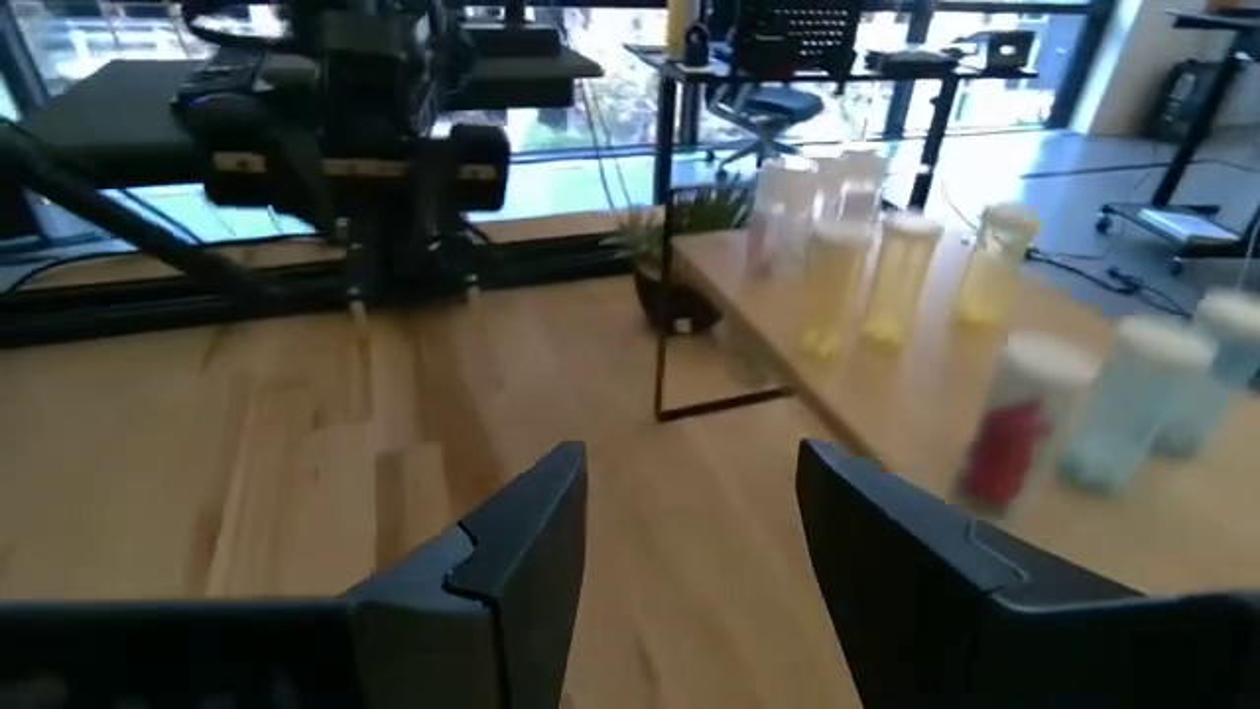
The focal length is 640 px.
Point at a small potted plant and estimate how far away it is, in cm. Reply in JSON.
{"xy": [711, 207], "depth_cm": 58.0}
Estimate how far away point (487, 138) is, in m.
0.443
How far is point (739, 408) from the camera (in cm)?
50.8
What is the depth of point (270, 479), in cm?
41.7
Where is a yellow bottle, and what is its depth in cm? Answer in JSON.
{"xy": [912, 233], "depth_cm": 28.3}
